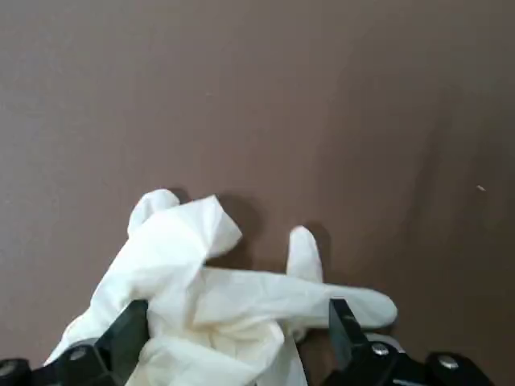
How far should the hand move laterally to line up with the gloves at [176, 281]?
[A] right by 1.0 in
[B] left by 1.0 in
B
